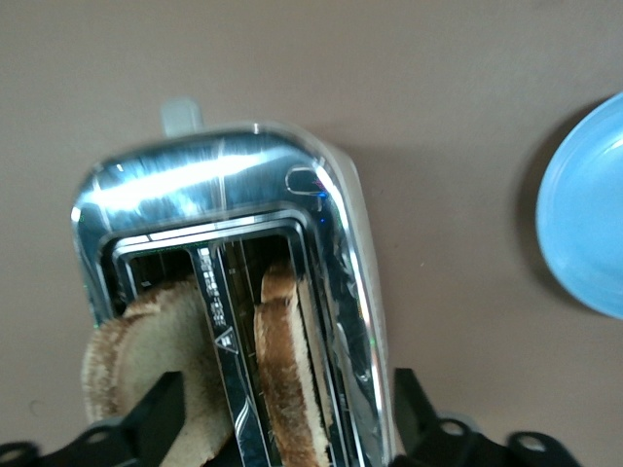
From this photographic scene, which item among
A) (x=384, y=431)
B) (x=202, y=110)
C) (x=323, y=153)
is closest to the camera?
(x=323, y=153)

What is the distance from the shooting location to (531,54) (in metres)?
0.311

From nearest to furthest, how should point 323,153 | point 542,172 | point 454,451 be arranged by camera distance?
point 454,451, point 323,153, point 542,172

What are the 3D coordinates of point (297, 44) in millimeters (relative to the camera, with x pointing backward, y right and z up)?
(-335, -15, 173)

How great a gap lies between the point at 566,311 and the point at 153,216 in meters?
0.360

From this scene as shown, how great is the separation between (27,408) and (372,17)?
0.580 meters

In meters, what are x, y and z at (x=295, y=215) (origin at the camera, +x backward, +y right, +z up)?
(-0.179, -0.009, 0.010)

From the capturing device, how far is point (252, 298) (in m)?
0.207

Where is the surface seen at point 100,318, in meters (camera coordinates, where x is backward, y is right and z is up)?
(-0.207, -0.118, -0.045)

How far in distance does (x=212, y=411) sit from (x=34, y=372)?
14.51 inches

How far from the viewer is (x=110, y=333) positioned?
0.571ft

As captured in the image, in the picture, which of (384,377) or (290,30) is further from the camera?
(290,30)

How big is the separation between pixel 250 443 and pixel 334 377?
0.209 ft

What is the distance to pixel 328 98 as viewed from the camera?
13.41 inches

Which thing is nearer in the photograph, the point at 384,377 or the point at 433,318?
the point at 384,377

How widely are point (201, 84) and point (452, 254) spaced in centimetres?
28.5

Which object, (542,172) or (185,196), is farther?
(542,172)

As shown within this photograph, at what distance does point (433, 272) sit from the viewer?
0.357 meters

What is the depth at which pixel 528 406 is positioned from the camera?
0.369 metres

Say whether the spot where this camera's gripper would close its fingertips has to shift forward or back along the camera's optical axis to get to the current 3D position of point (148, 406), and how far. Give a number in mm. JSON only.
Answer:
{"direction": "back", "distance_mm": 41}

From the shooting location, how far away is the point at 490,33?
1.026ft

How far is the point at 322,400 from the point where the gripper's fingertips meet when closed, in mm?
43

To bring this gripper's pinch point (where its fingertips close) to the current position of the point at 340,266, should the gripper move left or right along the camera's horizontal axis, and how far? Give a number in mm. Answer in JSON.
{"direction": "right", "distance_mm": 23}

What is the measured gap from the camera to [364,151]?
345 millimetres

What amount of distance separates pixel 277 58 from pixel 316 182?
21.7 cm

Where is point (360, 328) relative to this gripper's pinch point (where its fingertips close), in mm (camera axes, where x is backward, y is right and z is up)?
(-26, 34, 16)

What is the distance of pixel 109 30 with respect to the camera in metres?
0.356
